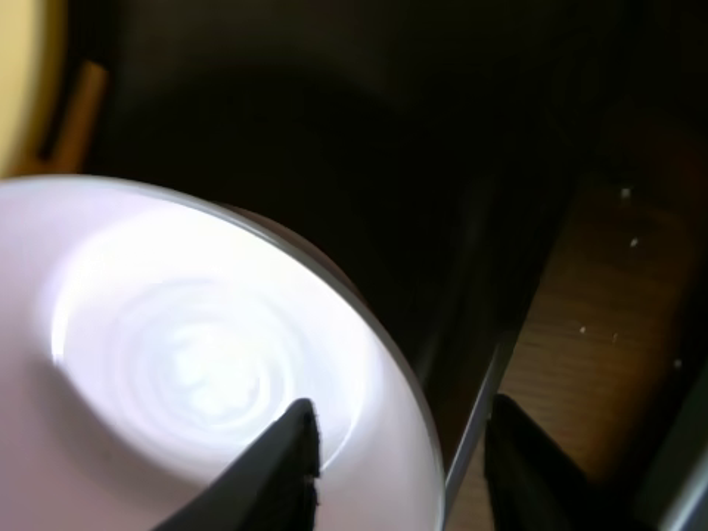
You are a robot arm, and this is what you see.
What's the distance from my viewpoint to point column 269, row 294 (mm)? Return JSON.
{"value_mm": 123}
Kindly provide the distance between point column 74, row 455 and point column 269, row 294. (in mm) Return JSON.
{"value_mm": 67}
How far away does point column 353, row 167 sit from the point where this was shot (mm)? Return JSON.
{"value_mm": 121}
Less than 200 mm between the lens and point column 142, row 381? Return JSON.
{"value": true}
I'm checking: point column 309, row 189 further than 60 mm from the camera? Return JSON.
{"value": true}
Distance between point column 34, row 382 and point column 142, row 381 please
(in mm) Return JSON.
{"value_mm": 24}
Find out if point column 248, row 148 is farther than 50 mm from the camera
Return JSON.
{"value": true}
Find the real distance, not the image one, between point column 248, row 148 and point column 353, row 167. (in mm) Return JSON.
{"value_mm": 26}
